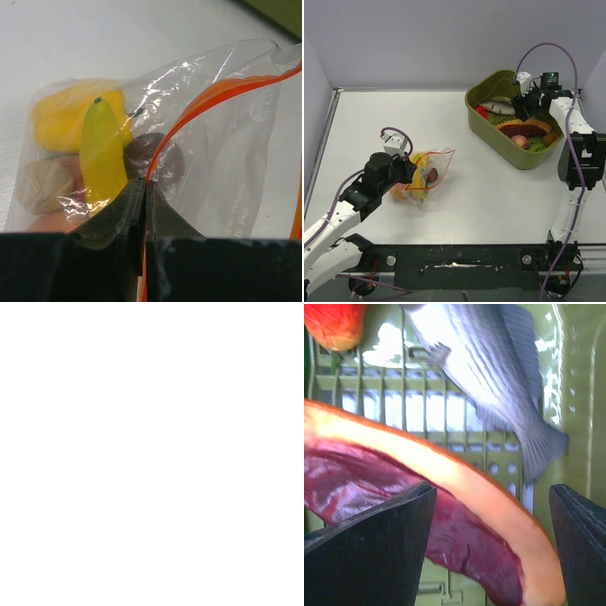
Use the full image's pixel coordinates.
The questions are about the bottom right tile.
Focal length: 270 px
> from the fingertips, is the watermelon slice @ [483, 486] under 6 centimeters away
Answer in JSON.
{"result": true}
